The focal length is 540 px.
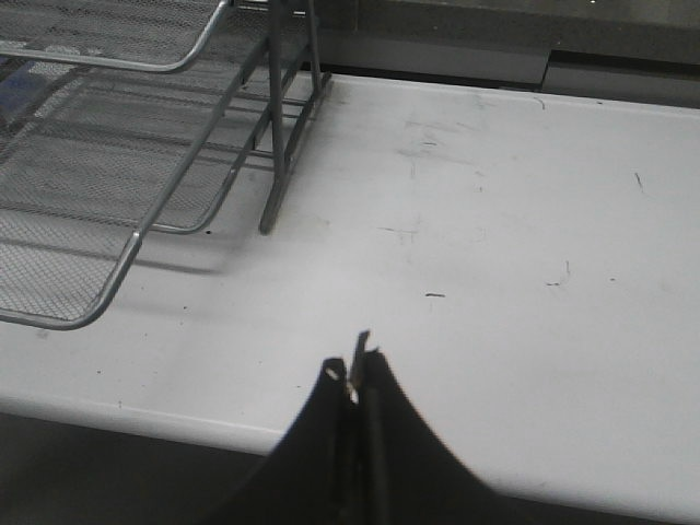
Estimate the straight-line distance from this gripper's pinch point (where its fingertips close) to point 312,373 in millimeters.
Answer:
261

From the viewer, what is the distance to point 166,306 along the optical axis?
0.407 meters

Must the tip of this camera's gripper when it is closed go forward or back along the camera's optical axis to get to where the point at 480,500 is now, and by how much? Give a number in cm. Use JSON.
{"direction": "back", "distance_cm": 5.2}

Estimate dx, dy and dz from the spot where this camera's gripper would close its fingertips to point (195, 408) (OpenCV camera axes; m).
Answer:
(-0.101, 0.070, 0.233)

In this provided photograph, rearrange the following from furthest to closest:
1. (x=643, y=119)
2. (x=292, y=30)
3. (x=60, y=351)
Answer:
(x=643, y=119) > (x=292, y=30) > (x=60, y=351)

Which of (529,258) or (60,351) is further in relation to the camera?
(529,258)

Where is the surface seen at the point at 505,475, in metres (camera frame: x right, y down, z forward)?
(0.095, 0.135, 0.326)

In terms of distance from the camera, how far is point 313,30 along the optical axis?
0.545 m

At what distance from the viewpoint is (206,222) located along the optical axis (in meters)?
0.406

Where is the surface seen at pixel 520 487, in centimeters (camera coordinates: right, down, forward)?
(10.3, 14.1, 32.3)

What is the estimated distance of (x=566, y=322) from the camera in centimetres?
40.9

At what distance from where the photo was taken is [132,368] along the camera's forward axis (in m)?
0.369

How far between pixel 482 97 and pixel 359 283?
1.102ft

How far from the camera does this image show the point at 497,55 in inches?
24.87

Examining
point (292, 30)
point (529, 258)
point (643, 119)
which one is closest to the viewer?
point (529, 258)

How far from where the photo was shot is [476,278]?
17.28 inches

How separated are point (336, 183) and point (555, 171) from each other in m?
0.222

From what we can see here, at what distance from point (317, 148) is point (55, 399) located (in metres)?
0.334

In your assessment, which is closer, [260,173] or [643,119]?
[260,173]

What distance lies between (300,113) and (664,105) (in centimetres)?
43.1

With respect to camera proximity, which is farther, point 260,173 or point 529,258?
point 260,173

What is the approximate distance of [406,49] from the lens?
64.4 centimetres

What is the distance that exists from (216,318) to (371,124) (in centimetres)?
30.1

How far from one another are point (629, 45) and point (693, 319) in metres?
0.331

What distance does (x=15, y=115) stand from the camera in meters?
0.537

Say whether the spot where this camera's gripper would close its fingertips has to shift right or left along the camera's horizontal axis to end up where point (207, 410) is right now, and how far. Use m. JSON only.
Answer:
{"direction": "left", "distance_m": 0.093}

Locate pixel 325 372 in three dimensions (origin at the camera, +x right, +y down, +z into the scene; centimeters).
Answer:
(-0.4, 2.3, 10.3)
